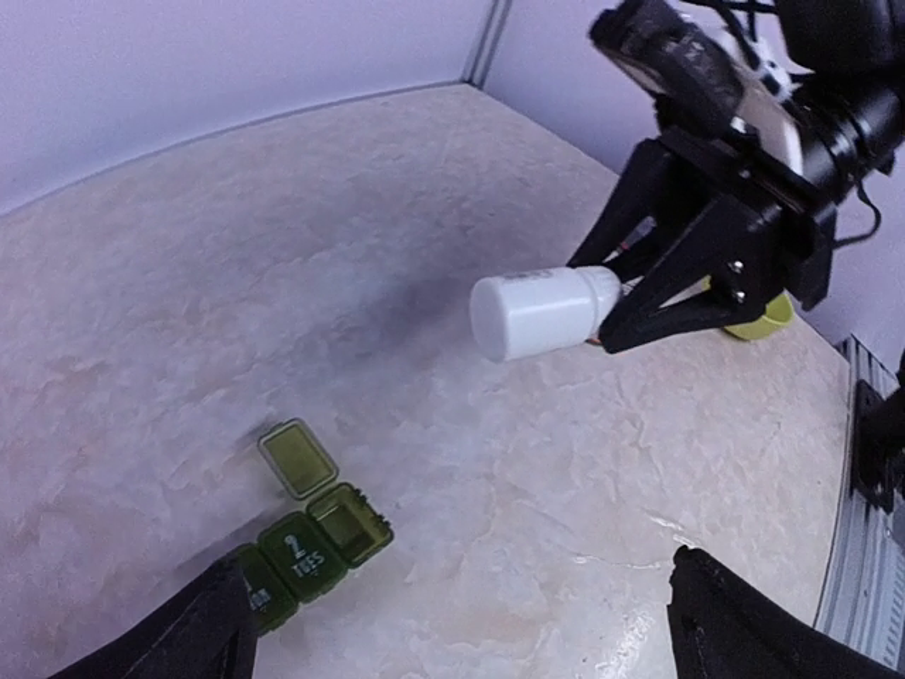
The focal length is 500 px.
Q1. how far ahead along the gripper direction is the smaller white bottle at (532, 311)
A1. approx. 0.103 meters

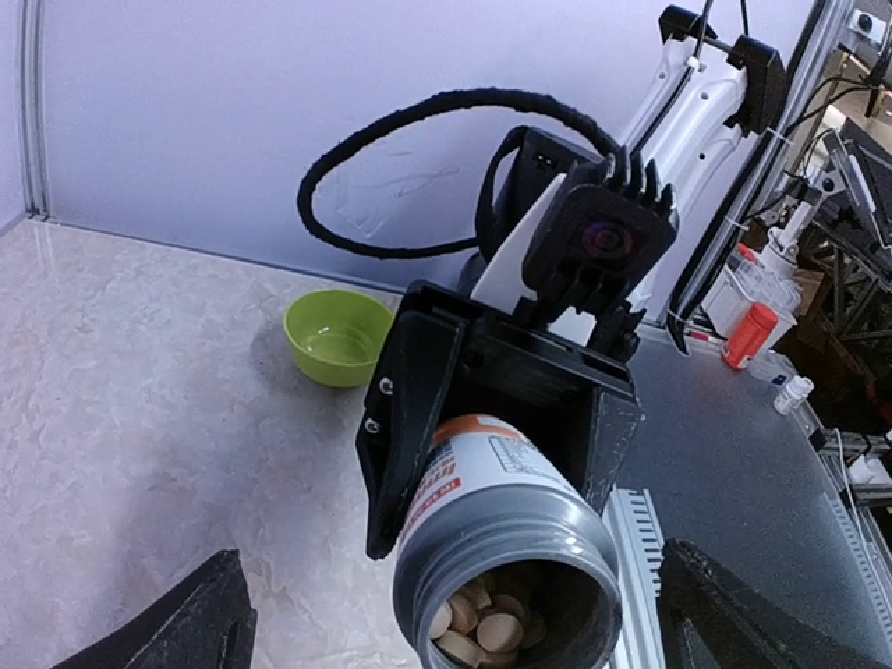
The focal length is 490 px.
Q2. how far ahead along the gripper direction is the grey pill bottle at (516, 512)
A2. approx. 0.006 meters

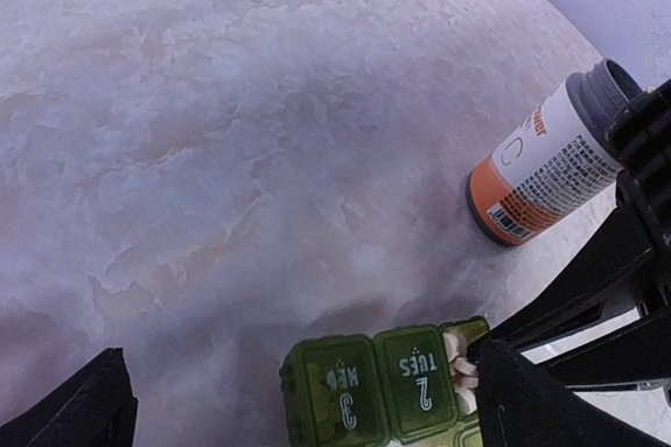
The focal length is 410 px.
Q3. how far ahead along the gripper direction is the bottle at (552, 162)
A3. approx. 0.082 meters

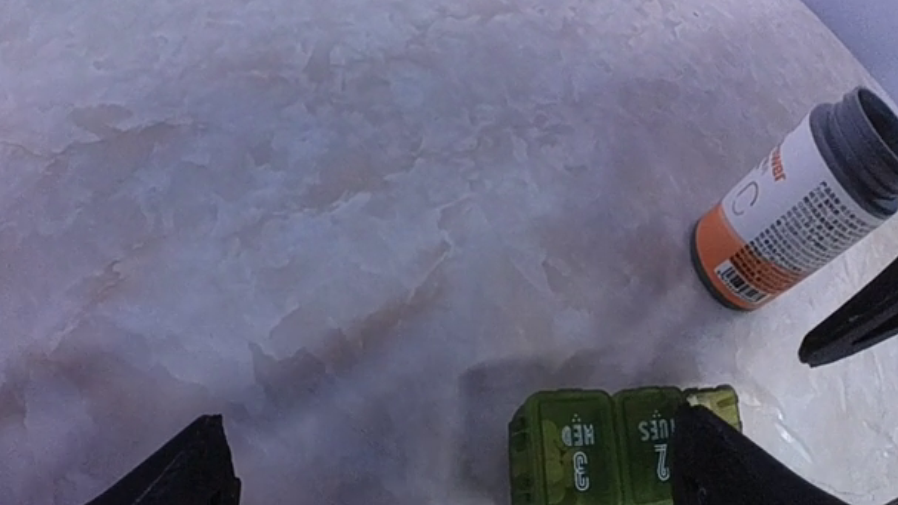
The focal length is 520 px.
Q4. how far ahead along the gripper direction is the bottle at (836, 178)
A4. approx. 0.070 meters

